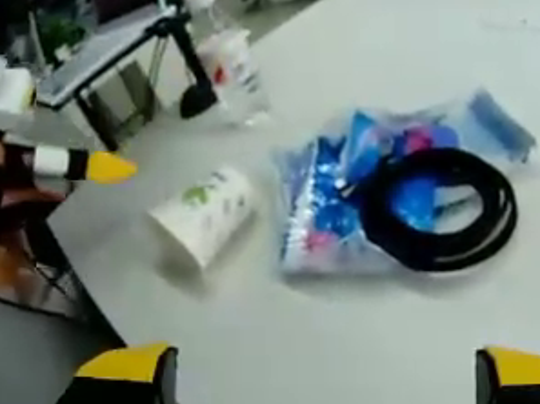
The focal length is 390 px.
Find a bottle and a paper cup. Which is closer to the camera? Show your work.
Bottle: pixel (222, 40), depth ~ 40.7 cm
Paper cup: pixel (195, 222), depth ~ 28.1 cm
Comparison: 28.1 < 40.7
Closer to the camera: paper cup
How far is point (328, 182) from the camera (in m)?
0.31
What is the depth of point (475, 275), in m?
0.23
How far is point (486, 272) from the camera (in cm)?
22.4
